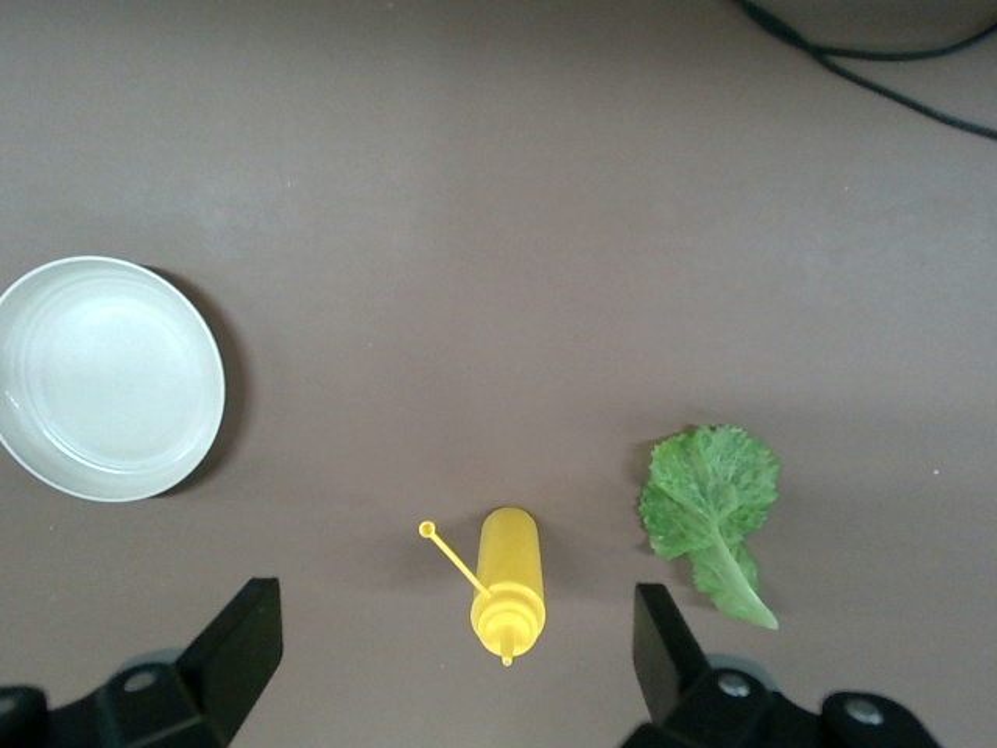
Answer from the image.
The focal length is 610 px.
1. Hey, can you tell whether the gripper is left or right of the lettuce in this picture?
left
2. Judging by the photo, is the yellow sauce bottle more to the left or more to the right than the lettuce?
left
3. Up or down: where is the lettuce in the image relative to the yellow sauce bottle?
up
